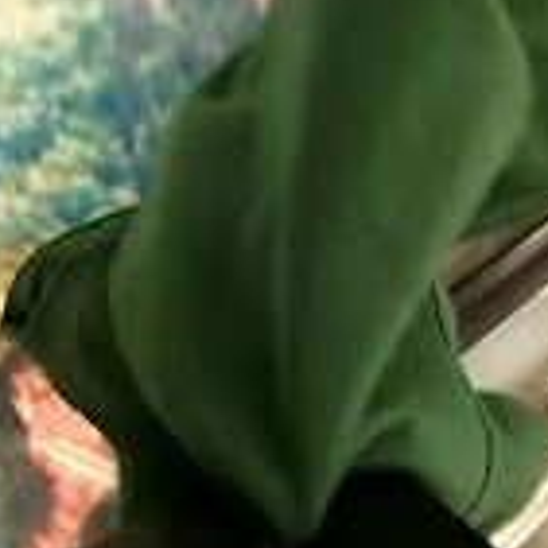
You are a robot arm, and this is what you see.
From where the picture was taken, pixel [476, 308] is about 55 cm away.
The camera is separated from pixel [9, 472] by 40 cm.
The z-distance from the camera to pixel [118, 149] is 40 cm.
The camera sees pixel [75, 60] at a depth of 39 cm.
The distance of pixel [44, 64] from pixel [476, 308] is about 29 cm.
